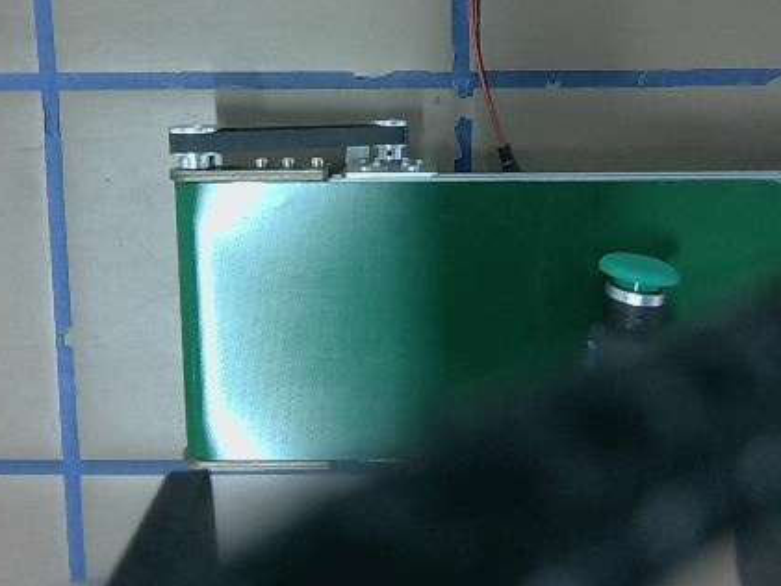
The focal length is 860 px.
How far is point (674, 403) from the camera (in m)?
0.202
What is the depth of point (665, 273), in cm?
42.6
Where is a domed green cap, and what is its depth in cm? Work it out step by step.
Position in the image: (637, 273)
Edge pixels: (605, 272), (678, 272)
Size in the image = 678 − 605 = 73 px
Physical size ≈ 3.6 cm
Depth = focal length × physical size / size in the image = 860 × 3.6 / 73 = 42.4 cm
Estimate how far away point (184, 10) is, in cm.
49.3
